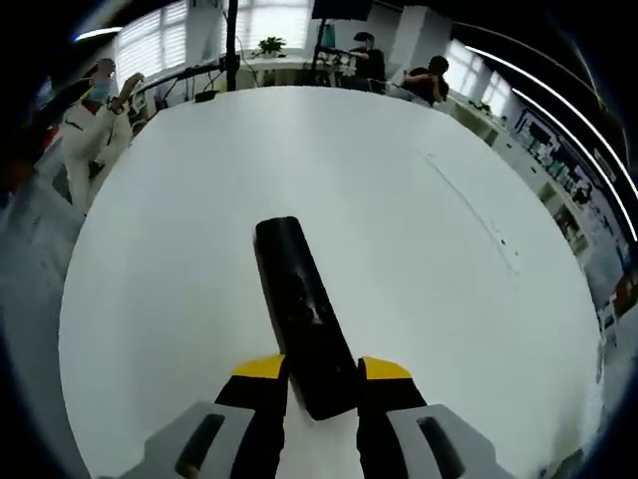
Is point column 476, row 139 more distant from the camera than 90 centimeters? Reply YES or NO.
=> NO
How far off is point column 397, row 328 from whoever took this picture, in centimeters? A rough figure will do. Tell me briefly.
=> The z-distance from the camera to point column 397, row 328 is 15 centimeters.
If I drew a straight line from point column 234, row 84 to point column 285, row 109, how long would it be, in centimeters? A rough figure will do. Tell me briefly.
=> Going straight from point column 234, row 84 to point column 285, row 109 covers 54 centimeters.
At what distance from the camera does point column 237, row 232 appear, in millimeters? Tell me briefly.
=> The range from the camera to point column 237, row 232 is 183 millimeters.
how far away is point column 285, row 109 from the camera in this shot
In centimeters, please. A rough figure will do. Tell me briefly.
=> In this image, the depth of point column 285, row 109 is roughly 36 centimeters.
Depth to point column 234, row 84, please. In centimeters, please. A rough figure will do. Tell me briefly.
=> Looking through the camera, point column 234, row 84 is about 60 centimeters away.
